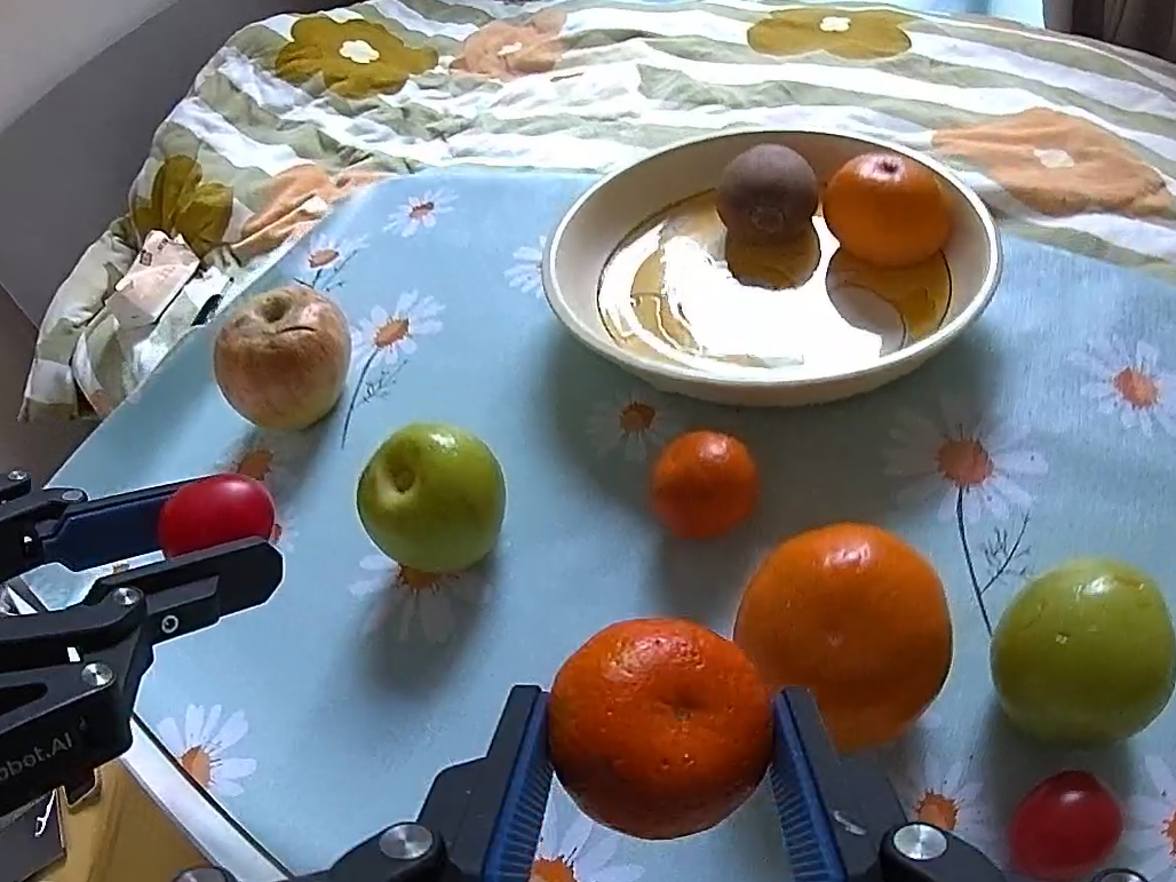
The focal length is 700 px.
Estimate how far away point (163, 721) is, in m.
0.236
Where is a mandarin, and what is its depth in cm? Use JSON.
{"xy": [659, 724], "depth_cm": 10.5}
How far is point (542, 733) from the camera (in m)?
0.106
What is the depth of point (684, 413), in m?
0.275
